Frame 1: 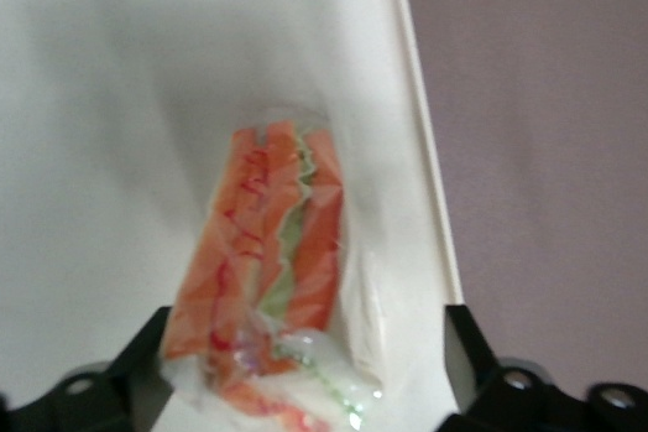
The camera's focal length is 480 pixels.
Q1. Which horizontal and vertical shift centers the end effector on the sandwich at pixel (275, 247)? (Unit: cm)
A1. Slide 1.2 centimeters to the left and 2.6 centimeters up.

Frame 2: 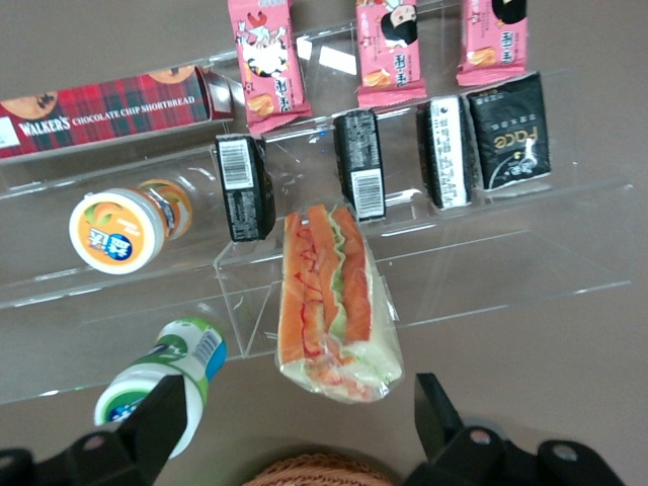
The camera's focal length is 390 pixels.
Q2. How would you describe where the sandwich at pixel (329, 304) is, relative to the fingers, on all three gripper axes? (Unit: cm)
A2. The fingertips need to go 1.0 centimeters to the right, 1.8 centimeters up and 4.3 centimeters forward.

